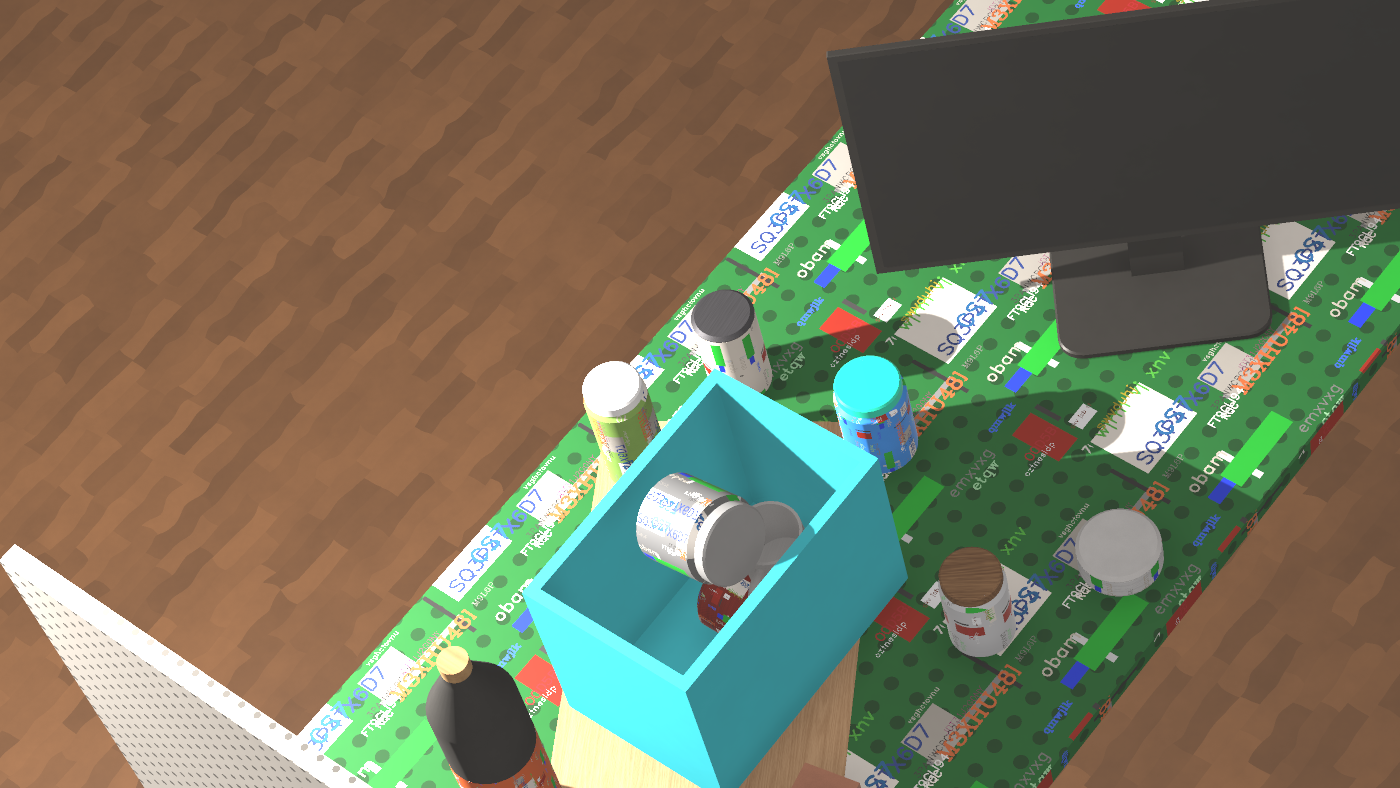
* **nearer item, the can at (731, 338) vs the surface at (298, 387):** The can at (731, 338).
* **distance to the surface at (86, 138) minus distance to the monitor at (1128, 154):** 1.82m.
* **the jar at (700, 530) camera distance:** 3.37m.
* **the surface at (956, 171) distance from lens:** 3.58m.
* **lens-to-surface at (1308, 215) distance:** 3.65m.
* **the monitor at (1128, 154) to the jar at (700, 530) dist:** 0.59m.
* **sensor-to-surface at (1035, 45) distance:** 3.42m.
* **the surface at (707, 478) camera range:** 3.58m.
